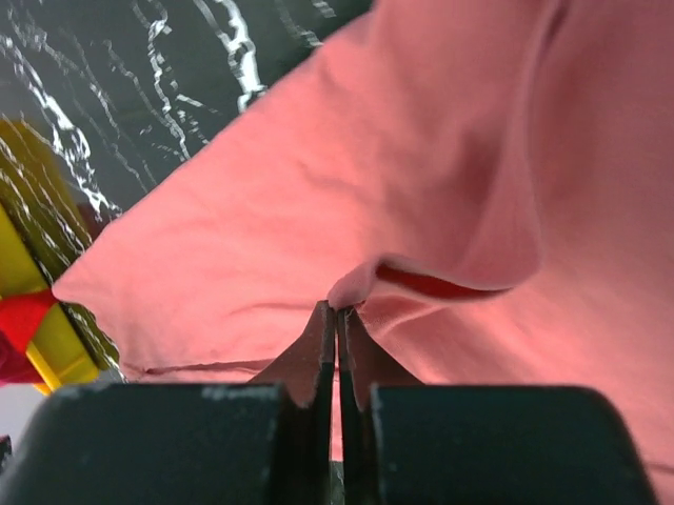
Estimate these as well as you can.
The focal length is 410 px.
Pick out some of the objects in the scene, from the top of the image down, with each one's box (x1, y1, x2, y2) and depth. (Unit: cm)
yellow plastic object: [0, 119, 119, 369]; 40.2 cm
yellow plastic object: [0, 206, 98, 393]; 54.4 cm
red ribbon: [0, 289, 57, 354]; 47.1 cm

